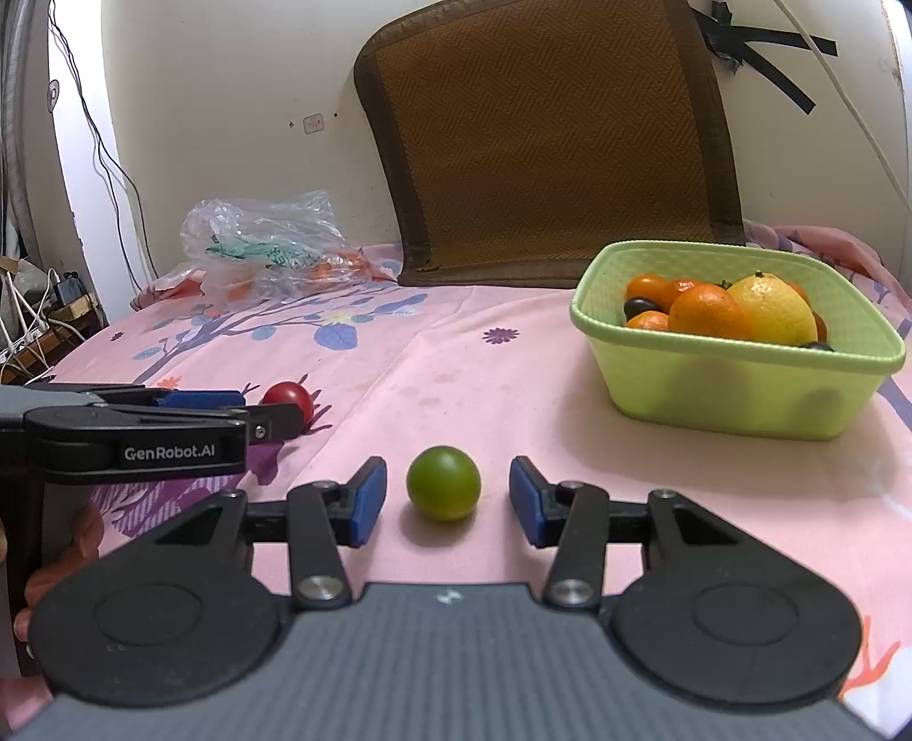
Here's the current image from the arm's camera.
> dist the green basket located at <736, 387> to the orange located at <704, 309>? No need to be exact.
approx. 4 cm
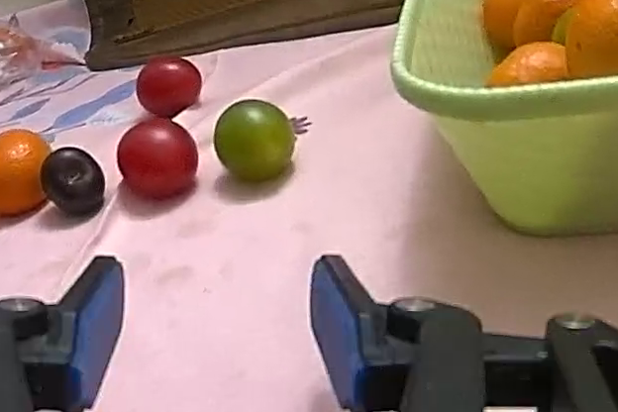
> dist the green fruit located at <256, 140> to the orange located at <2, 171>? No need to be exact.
approx. 11 cm
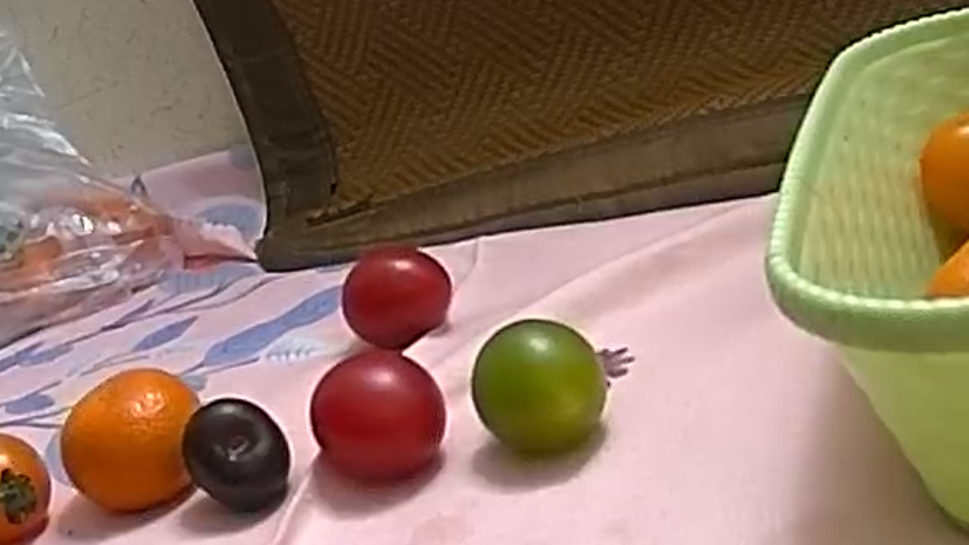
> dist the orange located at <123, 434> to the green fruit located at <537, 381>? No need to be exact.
approx. 11 cm
